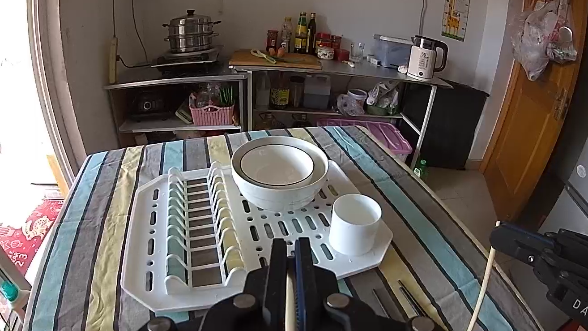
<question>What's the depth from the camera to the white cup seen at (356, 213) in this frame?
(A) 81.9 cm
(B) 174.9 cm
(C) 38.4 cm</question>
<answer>C</answer>
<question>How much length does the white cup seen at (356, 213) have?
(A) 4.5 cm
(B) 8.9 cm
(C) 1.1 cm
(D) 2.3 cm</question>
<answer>B</answer>
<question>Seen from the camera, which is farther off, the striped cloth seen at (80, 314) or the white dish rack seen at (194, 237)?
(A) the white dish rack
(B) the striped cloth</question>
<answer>A</answer>
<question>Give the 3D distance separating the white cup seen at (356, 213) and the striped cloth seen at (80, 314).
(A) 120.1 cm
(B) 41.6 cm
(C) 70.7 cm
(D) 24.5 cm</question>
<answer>B</answer>
